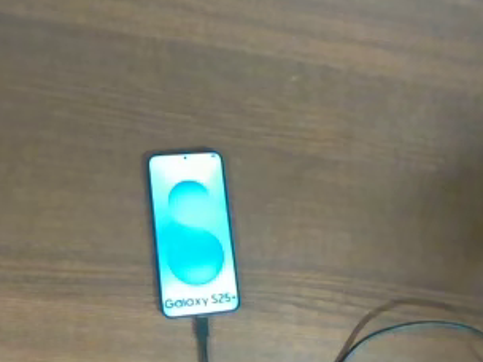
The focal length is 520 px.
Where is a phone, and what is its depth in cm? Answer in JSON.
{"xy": [196, 259], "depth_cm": 49.6}
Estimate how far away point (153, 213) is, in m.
0.500
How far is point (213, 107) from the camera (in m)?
0.538
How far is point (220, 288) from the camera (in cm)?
49.6
